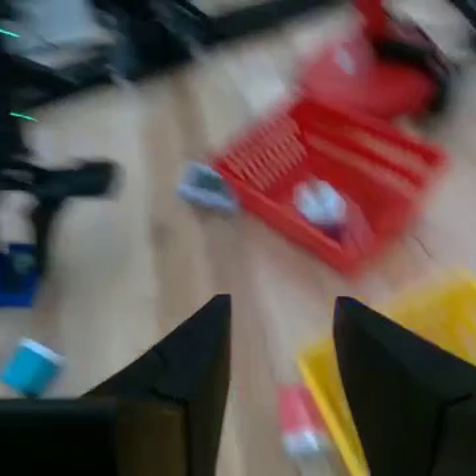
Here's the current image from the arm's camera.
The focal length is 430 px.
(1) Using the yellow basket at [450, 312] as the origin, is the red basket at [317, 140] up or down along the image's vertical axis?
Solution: Up.
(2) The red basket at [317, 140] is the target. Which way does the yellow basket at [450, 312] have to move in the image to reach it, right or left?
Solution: Left.
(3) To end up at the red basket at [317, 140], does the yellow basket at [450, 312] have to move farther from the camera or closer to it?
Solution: Farther.
